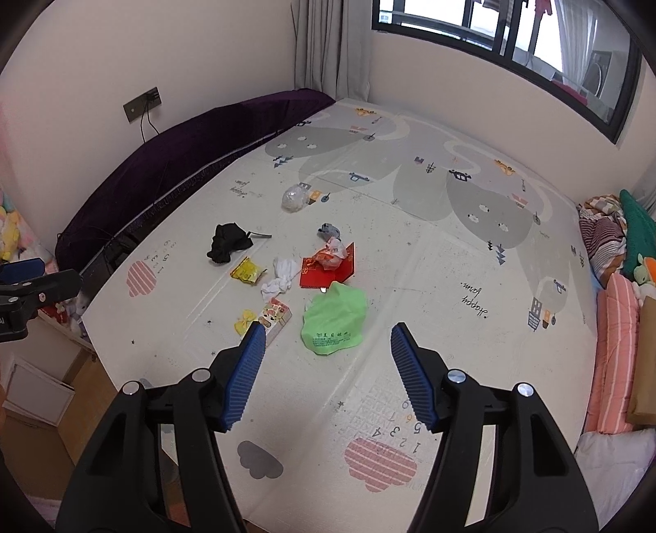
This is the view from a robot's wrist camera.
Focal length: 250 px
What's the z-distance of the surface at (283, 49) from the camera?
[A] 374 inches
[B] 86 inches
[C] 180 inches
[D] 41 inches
D

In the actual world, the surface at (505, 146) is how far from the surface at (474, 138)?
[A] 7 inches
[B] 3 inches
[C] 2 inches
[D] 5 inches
A

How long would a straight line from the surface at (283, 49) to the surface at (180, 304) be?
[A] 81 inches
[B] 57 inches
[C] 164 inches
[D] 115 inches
B

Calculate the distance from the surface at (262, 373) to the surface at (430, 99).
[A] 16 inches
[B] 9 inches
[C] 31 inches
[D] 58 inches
D

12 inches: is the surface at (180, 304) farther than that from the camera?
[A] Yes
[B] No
A

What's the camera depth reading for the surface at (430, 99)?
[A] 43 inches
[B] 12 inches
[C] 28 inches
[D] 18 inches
A

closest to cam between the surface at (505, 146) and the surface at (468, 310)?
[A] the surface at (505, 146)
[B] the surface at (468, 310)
B

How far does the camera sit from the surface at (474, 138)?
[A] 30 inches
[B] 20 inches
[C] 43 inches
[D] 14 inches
C

